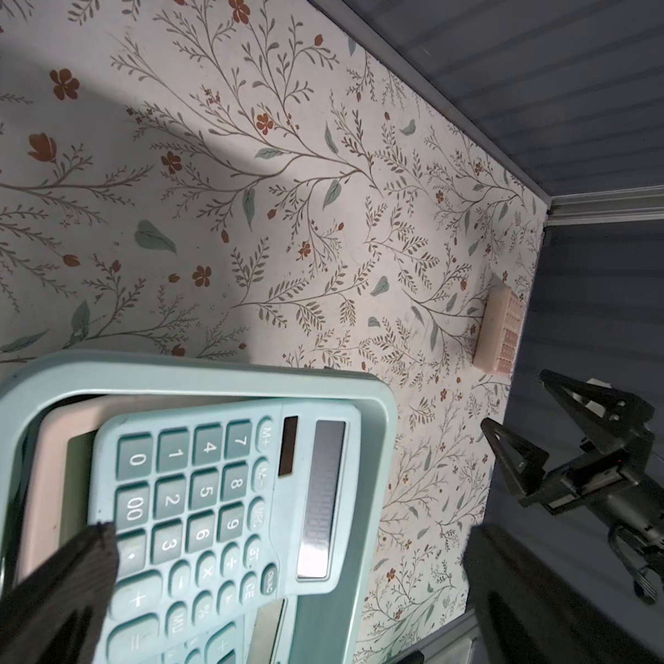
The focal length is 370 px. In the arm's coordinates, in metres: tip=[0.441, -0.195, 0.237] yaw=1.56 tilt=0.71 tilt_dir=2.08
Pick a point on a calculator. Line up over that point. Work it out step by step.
Calculator: pixel (226, 487)
Going straight down, the gripper lands at: (163, 426)
Offset right in the picture ≈ 0.029 m
Offset up in the picture ≈ -0.037 m
Picture right, in the arm's axes = (cos(yaw), sin(yaw)) = (cos(1.56), sin(1.56)) = (0.011, 1.000)
Picture up, in the arm's axes = (-sin(yaw), cos(yaw)) = (-1.000, 0.011)
Move = offset right · picture right + offset up · picture up = 0.029 · (0.011, 1.000) + (-0.037) · (-1.000, 0.011) = (0.037, 0.029) m
Target = tip + move = (0.441, -0.195) + (0.037, 0.029) = (0.478, -0.166) m
Distance to move = √(0.037² + 0.029²) = 0.047 m
Lined up before moving (within 0.02 m)? 0.047 ≥ 0.02, so no
